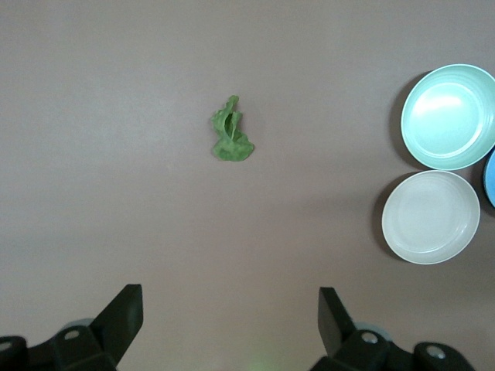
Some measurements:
true width of the beige plate at [431, 218]: 8 inches
viewer distance to the dark green lettuce: 22 inches
the pale mint-green plate at [451, 116] depth: 23 inches
